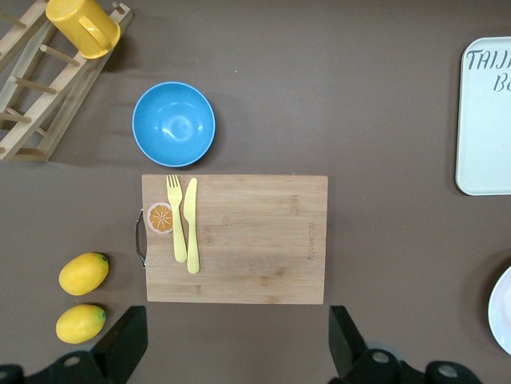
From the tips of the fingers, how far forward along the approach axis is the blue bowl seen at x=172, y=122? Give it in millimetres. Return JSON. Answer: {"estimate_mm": 383}
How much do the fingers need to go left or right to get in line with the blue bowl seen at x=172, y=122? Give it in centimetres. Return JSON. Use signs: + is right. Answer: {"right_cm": -13.7}
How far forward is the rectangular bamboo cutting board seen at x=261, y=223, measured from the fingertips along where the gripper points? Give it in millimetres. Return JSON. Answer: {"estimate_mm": 387}
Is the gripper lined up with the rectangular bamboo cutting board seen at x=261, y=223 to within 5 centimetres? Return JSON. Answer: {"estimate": true}
